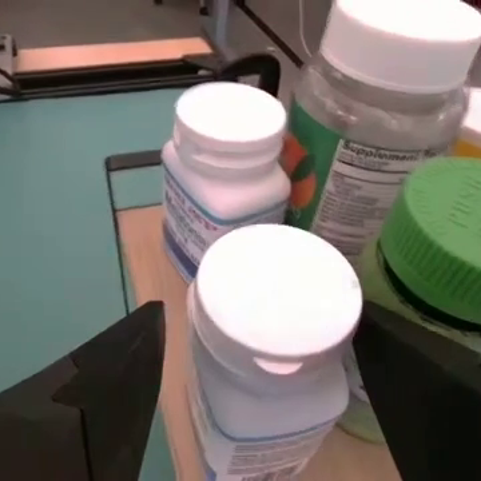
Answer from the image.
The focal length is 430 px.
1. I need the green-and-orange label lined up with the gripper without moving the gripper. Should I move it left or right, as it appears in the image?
Left.
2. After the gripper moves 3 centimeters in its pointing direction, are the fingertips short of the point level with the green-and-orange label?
Yes.
